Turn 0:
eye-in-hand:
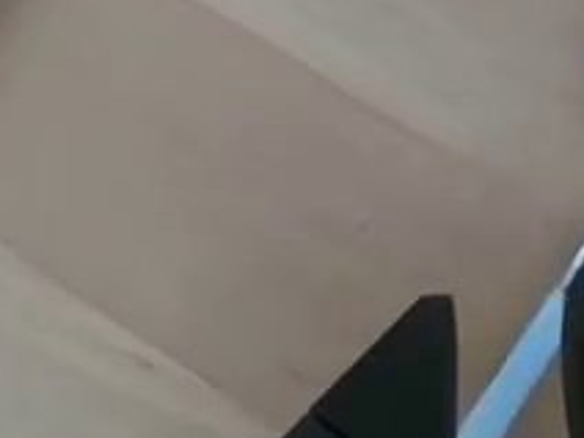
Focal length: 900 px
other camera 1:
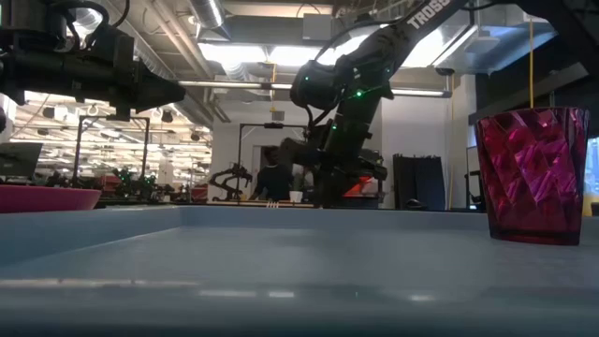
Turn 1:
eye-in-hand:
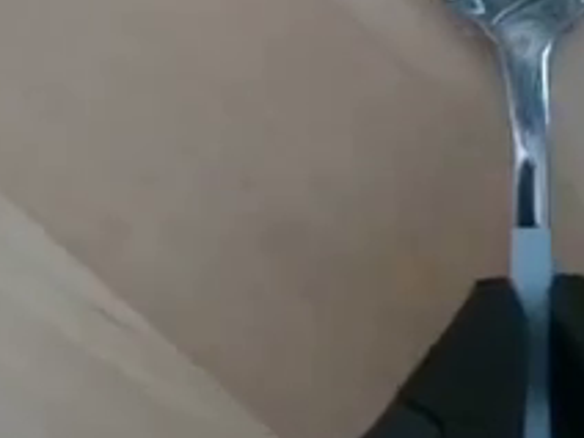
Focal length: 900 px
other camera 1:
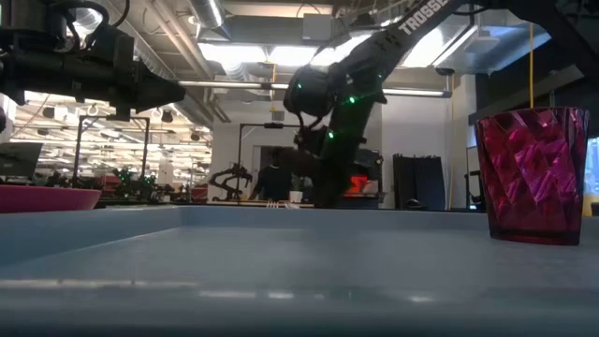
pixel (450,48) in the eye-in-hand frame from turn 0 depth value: 123 millimetres
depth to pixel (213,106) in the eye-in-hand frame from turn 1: 114 millimetres
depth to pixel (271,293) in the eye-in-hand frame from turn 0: 129 millimetres
